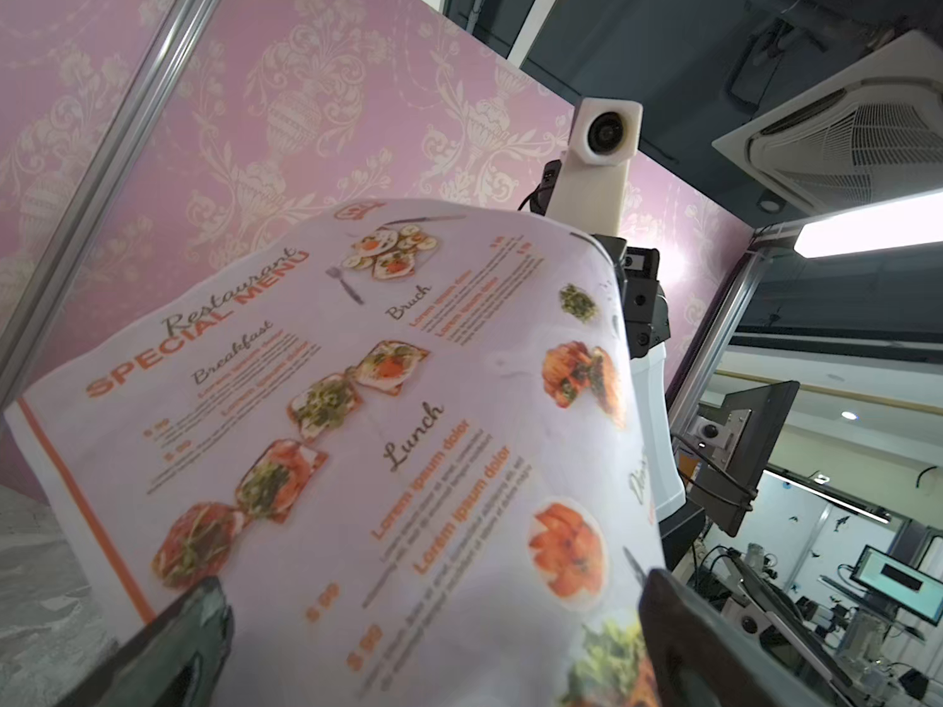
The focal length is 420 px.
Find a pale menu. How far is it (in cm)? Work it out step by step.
Position in the image: (353, 434)
Edges: (39, 477), (644, 464)
Span in the image = sqrt((644 - 39)^2 + (477 - 464)^2) = 605 px
Real span: about 19.2 cm
Distance = focal length * real span / span in the image = 420 * 19.2 / 605 = 13.3 cm
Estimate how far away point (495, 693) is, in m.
0.093
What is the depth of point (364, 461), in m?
0.129
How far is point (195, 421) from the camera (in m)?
0.145
